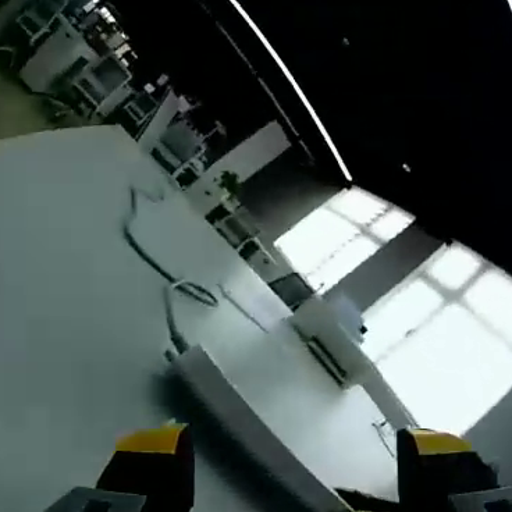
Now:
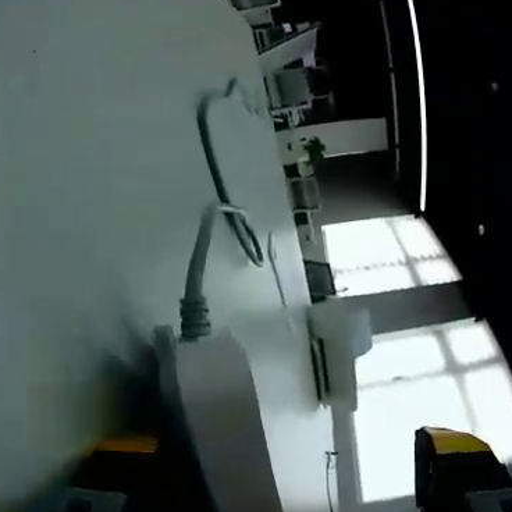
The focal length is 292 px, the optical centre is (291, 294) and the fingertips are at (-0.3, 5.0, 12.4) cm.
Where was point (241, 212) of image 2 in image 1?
[185, 280]
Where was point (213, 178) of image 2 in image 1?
[156, 270]
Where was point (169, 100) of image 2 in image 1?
[91, 228]
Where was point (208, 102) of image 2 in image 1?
[127, 224]
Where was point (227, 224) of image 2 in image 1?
[181, 293]
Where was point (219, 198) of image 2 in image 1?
[167, 280]
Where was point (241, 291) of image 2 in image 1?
[216, 342]
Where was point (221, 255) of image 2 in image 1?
[188, 316]
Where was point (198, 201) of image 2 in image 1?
[153, 288]
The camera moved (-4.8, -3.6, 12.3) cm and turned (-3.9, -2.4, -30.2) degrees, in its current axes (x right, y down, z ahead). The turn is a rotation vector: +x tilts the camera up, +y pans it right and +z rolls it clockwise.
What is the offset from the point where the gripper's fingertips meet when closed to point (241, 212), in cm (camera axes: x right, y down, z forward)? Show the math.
Same point in image 1: (185, 280)
Lens distortion: too large to triangulate
Estimated depth ~ 28.0 cm
Right of the camera ~ -5.0 cm
Down from the camera ~ -8.2 cm
Offset = (right, down, depth) - fingertips = (-5.0, -8.2, 28.0) - (-0.3, 5.0, 12.4) = (-4.7, -13.2, 15.6) cm
Would closing now pinch that exact spot? no
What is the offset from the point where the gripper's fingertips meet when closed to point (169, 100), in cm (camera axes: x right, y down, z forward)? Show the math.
Same point in image 1: (91, 228)
Lens distortion: too large to triangulate
Estimated depth ~ 14.7 cm
Right of the camera ~ -7.9 cm
Down from the camera ~ -12.6 cm
Offset = (right, down, depth) - fingertips = (-7.9, -12.6, 14.7) - (-0.3, 5.0, 12.4) = (-7.6, -17.6, 2.3) cm
Would closing now pinch that exact spot? no
